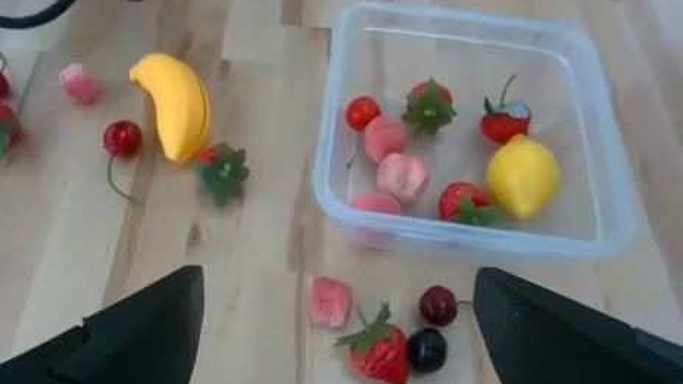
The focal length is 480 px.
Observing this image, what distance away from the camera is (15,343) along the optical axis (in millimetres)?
253

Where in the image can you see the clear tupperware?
[462,140]

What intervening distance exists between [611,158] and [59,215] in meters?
0.336

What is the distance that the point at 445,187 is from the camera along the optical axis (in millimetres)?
338

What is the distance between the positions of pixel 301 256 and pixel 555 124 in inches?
8.75

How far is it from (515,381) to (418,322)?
0.200m

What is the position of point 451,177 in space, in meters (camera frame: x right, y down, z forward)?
(0.076, -0.010, 0.343)

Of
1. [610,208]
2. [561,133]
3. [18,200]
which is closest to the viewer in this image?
[610,208]

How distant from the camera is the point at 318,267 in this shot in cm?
29.9

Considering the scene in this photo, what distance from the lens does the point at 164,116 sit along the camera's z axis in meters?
0.313

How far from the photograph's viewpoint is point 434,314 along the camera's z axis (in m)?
0.277

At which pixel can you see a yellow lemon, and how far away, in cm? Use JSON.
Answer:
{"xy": [523, 174], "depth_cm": 30.3}

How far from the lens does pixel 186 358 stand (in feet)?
0.297

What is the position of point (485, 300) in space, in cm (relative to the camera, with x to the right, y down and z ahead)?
(3.1, 2.4, 10.5)

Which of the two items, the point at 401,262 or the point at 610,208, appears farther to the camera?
the point at 401,262

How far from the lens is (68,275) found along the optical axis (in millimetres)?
276

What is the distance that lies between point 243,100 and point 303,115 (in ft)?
0.155

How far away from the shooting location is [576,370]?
77 mm

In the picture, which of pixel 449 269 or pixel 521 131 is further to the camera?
pixel 521 131
